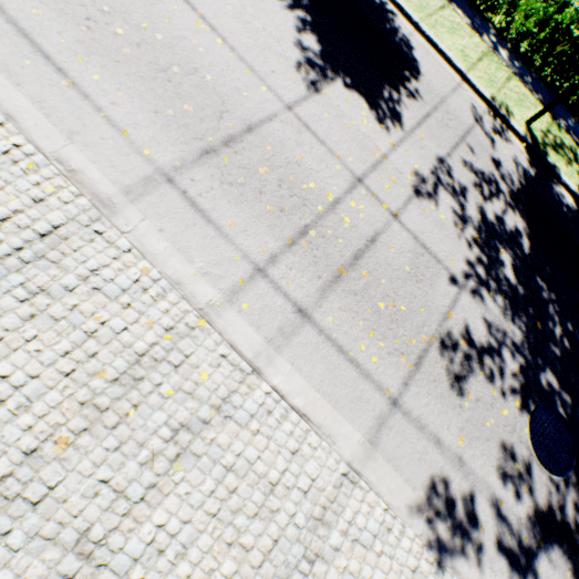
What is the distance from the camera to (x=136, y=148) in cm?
485

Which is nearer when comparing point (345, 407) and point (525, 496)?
point (345, 407)

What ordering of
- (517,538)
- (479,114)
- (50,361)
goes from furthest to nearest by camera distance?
(479,114) → (517,538) → (50,361)

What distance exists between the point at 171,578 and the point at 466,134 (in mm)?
9449

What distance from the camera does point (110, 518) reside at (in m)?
3.58

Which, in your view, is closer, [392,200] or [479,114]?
[392,200]

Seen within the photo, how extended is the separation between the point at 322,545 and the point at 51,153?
18.7 feet

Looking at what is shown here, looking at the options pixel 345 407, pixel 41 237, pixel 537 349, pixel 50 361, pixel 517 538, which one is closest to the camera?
pixel 50 361

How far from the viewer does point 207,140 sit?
17.5 ft

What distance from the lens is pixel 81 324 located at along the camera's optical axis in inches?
156

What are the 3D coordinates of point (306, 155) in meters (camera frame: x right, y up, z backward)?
(0.29, 2.30, -5.96)

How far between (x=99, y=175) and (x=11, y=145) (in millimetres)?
964

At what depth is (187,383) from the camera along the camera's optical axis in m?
4.18

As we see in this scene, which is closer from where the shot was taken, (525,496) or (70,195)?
(70,195)

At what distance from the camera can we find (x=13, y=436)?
3.50 meters

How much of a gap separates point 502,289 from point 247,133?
556 centimetres

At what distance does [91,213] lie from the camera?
4364mm

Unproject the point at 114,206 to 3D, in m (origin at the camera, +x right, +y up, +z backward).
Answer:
(-2.19, 1.05, -4.49)

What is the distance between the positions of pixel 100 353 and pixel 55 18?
4.86 m

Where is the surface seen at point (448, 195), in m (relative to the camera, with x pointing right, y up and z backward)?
(3.28, 1.94, -7.08)

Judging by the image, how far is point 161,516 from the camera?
3.71 m

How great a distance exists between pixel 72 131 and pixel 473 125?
835 centimetres

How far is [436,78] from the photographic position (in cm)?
832
